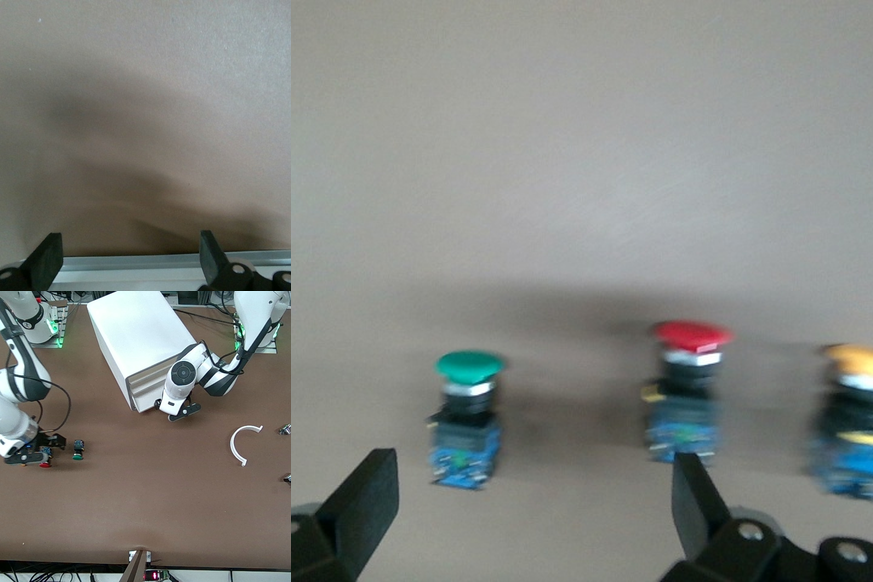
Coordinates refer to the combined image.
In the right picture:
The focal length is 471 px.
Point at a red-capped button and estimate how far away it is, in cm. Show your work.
Pixel: (689, 388)
Edges: (673, 459), (691, 323)
Size in pixels = sqrt((691 - 673)^2 + (459 - 323)^2) = 137 px
True size ≈ 7.9 cm
Depth = focal length * true size / size in pixels = 471 * 7.9 / 137 = 27.2 cm
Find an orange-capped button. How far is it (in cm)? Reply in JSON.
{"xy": [863, 412], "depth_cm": 25.6}
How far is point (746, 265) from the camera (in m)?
0.279
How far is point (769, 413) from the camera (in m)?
0.286
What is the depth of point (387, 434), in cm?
31.5
